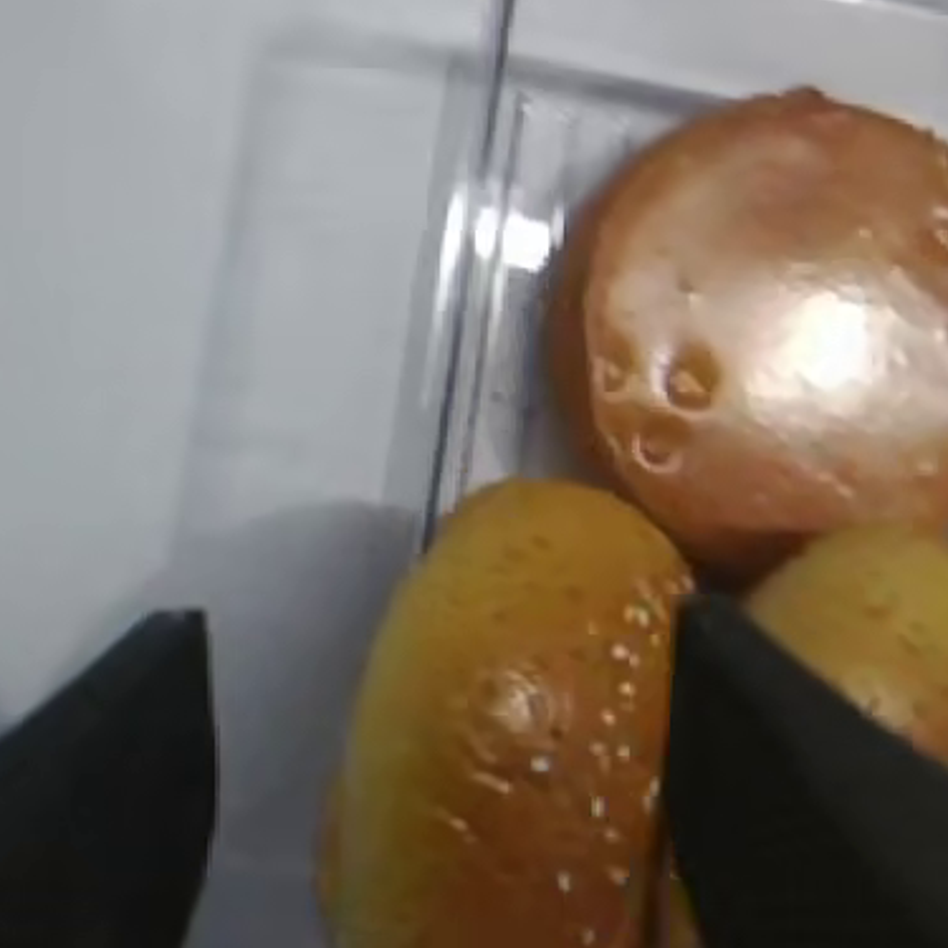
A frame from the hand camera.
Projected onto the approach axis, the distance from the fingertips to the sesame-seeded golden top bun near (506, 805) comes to 3 cm.
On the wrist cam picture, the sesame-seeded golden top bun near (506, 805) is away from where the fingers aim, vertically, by 3 cm down.
